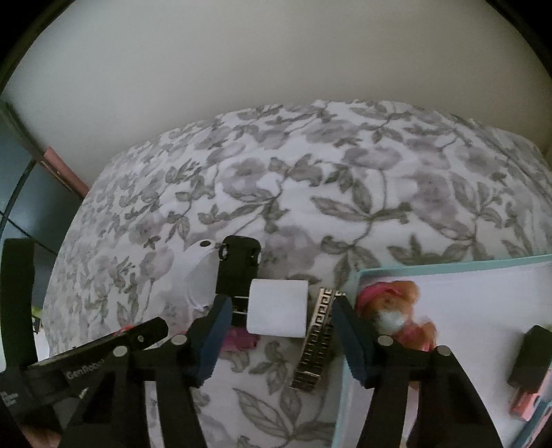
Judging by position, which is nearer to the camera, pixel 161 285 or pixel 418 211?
pixel 418 211

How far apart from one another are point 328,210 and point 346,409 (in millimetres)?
172

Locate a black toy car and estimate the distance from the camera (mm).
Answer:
(238,265), 166 mm

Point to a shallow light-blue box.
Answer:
(460,304)

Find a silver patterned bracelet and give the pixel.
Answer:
[315, 344]

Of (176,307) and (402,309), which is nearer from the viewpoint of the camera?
(402,309)

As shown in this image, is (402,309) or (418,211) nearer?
(402,309)

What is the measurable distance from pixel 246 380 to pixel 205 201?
8.20 inches

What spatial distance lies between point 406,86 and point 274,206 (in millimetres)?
332

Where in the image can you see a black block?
(529, 358)

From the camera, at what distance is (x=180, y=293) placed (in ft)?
0.668

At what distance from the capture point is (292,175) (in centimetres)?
22.8

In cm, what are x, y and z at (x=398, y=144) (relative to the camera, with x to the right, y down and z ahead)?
(14.6, -12.1, 21.1)

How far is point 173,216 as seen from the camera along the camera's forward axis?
0.861 feet

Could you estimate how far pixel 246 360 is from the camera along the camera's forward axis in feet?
0.510

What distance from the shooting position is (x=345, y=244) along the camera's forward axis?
176 mm

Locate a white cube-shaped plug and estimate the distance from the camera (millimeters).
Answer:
(277, 312), 140 millimeters

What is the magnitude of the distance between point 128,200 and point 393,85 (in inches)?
21.60

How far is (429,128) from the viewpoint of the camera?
8.30 inches

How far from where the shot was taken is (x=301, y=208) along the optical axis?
8.06 inches

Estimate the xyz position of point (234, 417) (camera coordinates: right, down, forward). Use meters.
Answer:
(-0.038, 0.149, 0.132)

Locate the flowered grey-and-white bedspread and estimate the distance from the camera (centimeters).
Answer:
(345, 193), 19.6 centimeters

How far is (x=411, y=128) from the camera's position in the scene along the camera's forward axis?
218 mm
